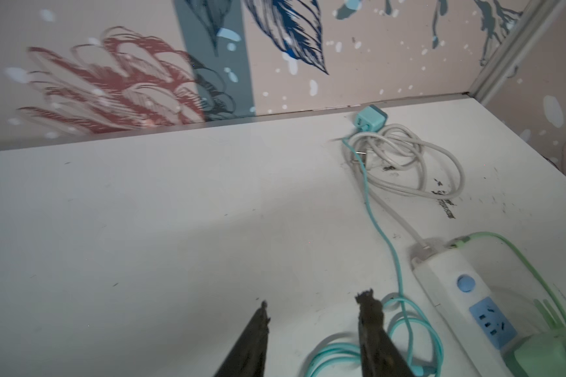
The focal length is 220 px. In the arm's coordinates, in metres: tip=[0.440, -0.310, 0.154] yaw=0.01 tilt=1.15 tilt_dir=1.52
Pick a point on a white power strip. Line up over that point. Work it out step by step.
White power strip: pixel (446, 274)
Going straight down, the gripper lands at: (288, 352)
Offset right in the image ~ 0.163 m
Offset up in the image ~ 0.061 m
Image right, in the arm's axes = (cos(yaw), sin(yaw)) = (cos(0.01), sin(0.01)) = (1.000, 0.010)
Image up, in the arm's axes = (-sin(yaw), cos(yaw)) = (-0.010, 1.000)
Move = offset right * image right + offset up * image up = 0.163 * (1.000, 0.010) + 0.061 * (-0.010, 1.000) = (0.162, 0.063) m
New position = tip + move = (0.440, -0.310) + (0.162, 0.063) = (0.602, -0.247) m
Length of the move = sqrt(0.162**2 + 0.063**2) = 0.174 m
Lined up to begin with (within 0.02 m)? 0.174 >= 0.02, so no
